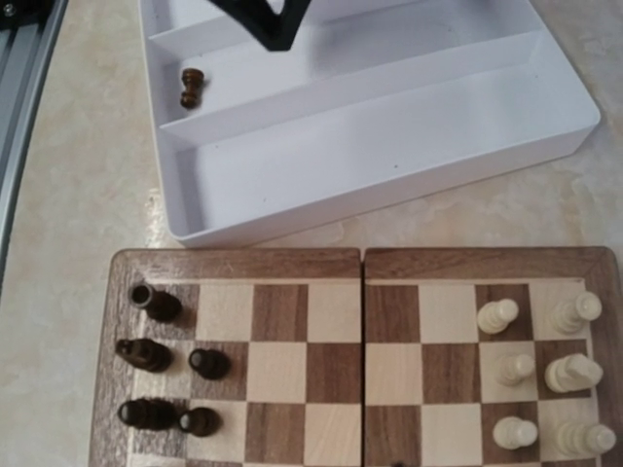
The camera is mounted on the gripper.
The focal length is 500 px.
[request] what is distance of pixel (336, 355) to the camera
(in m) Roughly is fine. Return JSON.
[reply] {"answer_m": 0.25}
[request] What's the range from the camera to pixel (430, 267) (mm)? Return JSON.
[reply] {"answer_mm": 259}
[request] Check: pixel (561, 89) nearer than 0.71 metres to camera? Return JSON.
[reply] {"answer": true}
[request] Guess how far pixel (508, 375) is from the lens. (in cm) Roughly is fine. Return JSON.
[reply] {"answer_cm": 22}
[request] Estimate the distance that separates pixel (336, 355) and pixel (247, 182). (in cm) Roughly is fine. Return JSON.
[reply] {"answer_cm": 13}
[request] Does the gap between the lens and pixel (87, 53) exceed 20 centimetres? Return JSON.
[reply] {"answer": true}
